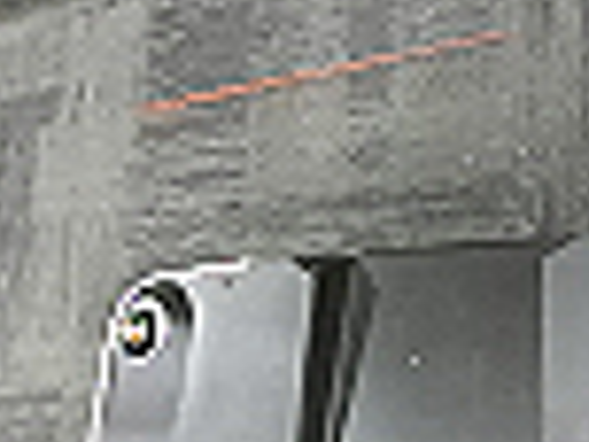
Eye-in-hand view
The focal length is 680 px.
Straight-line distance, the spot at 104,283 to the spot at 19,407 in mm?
258
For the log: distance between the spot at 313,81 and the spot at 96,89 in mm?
438
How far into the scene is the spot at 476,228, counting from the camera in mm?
759
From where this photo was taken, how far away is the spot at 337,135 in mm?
901
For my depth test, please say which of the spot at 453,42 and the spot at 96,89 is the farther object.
spot at 96,89
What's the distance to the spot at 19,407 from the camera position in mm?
1169
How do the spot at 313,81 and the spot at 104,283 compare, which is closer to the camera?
spot at 313,81
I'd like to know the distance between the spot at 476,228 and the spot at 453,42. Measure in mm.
239
